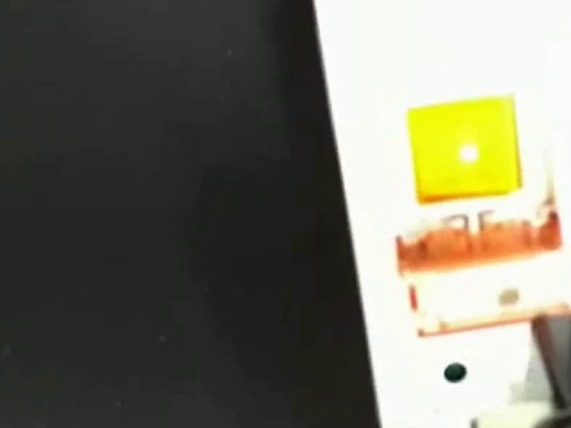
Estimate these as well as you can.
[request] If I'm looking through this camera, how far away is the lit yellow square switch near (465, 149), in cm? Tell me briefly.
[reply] Roughly 20.8 centimetres.
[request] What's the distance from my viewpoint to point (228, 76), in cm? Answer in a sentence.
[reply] It's about 23.3 centimetres away.
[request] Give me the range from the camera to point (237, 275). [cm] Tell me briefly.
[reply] Somewhere near 24.5 centimetres.
